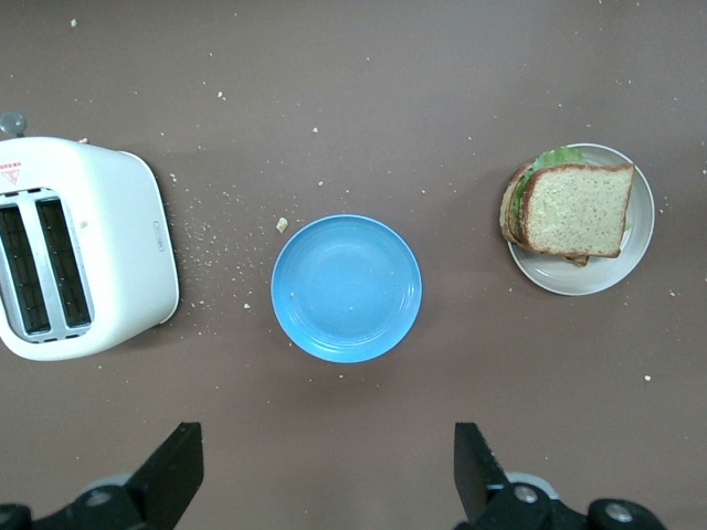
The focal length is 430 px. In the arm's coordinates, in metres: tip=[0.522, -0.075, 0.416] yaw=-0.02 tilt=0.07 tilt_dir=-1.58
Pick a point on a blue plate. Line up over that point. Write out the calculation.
Blue plate: at (346, 287)
Where the gripper would land: (349, 268)
Error right in the image ≈ -0.004 m
Error up in the image ≈ -0.026 m
Image right, in the arm's axes = (cos(yaw), sin(yaw)) = (cos(-0.02), sin(-0.02)) = (1.000, -0.020)
Image up, in the arm's axes = (-sin(yaw), cos(yaw)) = (0.020, 1.000)
Move = error right · image right + error up · image up = -0.004 · (1.000, -0.020) + (-0.026) · (0.020, 1.000) = (-0.005, -0.026) m
New position = tip + move = (0.522, -0.075) + (-0.005, -0.026) = (0.517, -0.101) m
Distance to move = √((-0.005)² + (-0.026)²) = 0.026 m
Lined up before the move (within 0.02 m)? 0.026 ≥ 0.02, so no
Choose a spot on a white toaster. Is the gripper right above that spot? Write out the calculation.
White toaster: at (77, 248)
Where the gripper would land: (349, 268)
Error right in the image ≈ -0.259 m
Error up in the image ≈ 0.049 m
Image right, in the arm's axes = (cos(yaw), sin(yaw)) = (cos(-0.02), sin(-0.02)) = (1.000, -0.020)
Image up, in the arm's axes = (-sin(yaw), cos(yaw)) = (0.020, 1.000)
Move = error right · image right + error up · image up = -0.259 · (1.000, -0.020) + 0.049 · (0.020, 1.000) = (-0.258, 0.054) m
New position = tip + move = (0.522, -0.075) + (-0.258, 0.054) = (0.264, -0.021) m
Distance to move = √((-0.258)² + 0.054²) = 0.264 m
Lined up (within 0.02 m)? 0.264 ≥ 0.02, so no
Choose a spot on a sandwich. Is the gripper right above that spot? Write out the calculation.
Sandwich: at (577, 208)
Where the gripper would land: (349, 268)
Error right in the image ≈ 0.269 m
Error up in the image ≈ 0.076 m
Image right, in the arm's axes = (cos(yaw), sin(yaw)) = (cos(-0.02), sin(-0.02)) = (1.000, -0.020)
Image up, in the arm's axes = (-sin(yaw), cos(yaw)) = (0.020, 1.000)
Move = error right · image right + error up · image up = 0.269 · (1.000, -0.020) + 0.076 · (0.020, 1.000) = (0.271, 0.071) m
New position = tip + move = (0.522, -0.075) + (0.271, 0.071) = (0.793, -0.004) m
Distance to move = √(0.271² + 0.071²) = 0.280 m
Lined up (within 0.02 m)? 0.280 ≥ 0.02, so no
